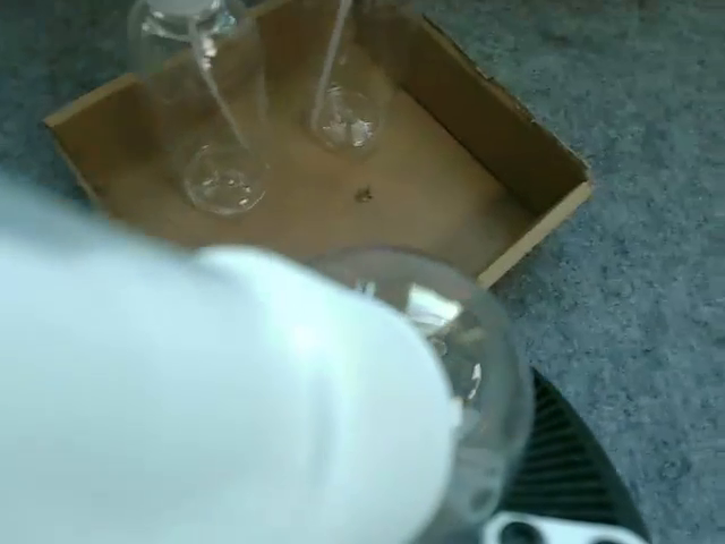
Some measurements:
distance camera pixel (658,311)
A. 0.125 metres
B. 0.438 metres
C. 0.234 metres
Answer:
C.
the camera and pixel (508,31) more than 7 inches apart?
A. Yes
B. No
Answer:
A.
